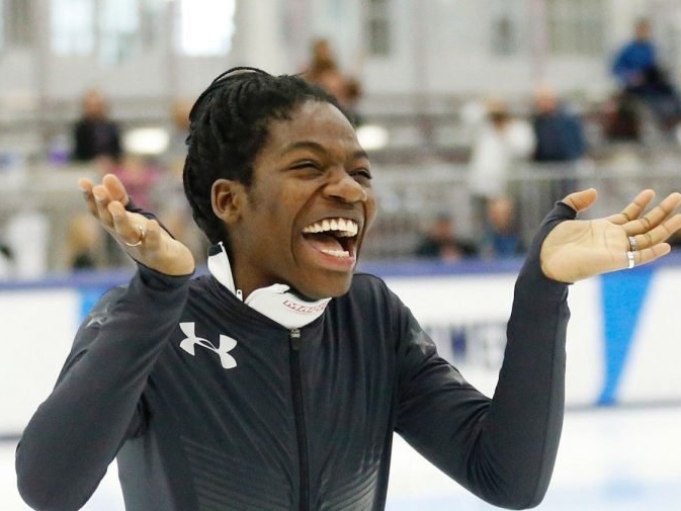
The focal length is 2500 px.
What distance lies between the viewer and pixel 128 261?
18883mm

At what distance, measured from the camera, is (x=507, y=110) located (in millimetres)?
24742

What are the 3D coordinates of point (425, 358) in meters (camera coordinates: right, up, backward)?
(0.15, -0.19, -4.55)

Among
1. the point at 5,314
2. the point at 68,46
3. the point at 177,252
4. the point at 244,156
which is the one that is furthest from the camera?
the point at 68,46

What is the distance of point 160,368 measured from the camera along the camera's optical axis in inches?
163

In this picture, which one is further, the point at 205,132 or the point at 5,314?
the point at 5,314

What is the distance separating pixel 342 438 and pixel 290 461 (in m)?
0.15

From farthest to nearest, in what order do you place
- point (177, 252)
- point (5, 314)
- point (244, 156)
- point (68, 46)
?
point (68, 46) → point (5, 314) → point (244, 156) → point (177, 252)

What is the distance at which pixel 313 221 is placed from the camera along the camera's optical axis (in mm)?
4071

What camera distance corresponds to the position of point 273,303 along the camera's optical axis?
4215mm

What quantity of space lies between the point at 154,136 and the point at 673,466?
1209cm

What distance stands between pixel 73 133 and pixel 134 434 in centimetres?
1648

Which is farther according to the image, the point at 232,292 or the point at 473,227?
the point at 473,227

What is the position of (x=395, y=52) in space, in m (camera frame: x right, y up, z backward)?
(0.65, 2.41, -29.72)

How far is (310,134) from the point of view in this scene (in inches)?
163

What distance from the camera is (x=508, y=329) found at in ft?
13.6

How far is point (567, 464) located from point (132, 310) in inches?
373

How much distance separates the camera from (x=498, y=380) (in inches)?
163

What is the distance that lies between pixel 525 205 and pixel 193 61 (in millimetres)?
8190

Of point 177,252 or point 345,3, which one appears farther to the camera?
point 345,3

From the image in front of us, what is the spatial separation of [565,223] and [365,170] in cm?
36

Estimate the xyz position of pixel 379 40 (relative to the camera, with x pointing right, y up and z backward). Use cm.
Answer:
(46, 252, -2937)

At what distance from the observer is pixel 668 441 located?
14.6 m
